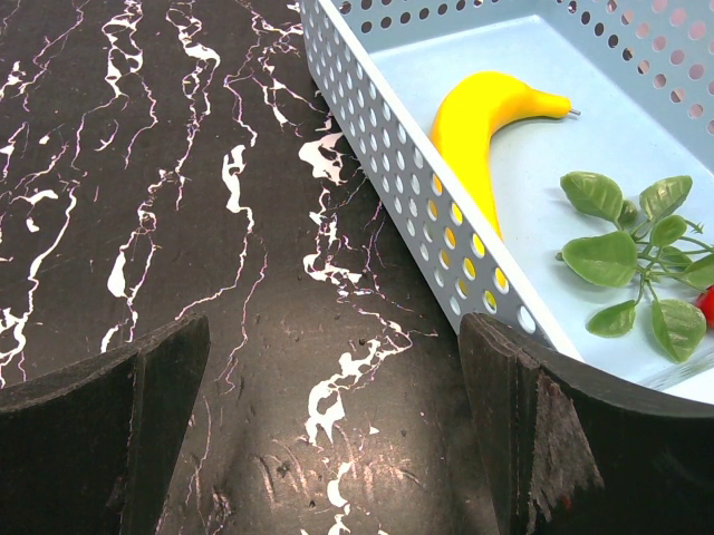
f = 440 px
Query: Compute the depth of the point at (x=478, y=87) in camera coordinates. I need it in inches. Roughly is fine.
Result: 10
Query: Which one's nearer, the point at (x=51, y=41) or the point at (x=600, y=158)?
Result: point at (x=600, y=158)
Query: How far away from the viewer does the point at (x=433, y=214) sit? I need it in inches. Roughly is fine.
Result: 7
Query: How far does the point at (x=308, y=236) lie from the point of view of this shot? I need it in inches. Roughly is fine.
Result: 9
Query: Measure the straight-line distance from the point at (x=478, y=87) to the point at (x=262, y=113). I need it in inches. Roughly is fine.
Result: 5
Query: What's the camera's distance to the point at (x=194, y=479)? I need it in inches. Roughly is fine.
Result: 7
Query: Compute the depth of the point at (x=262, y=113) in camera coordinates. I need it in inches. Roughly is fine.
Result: 11
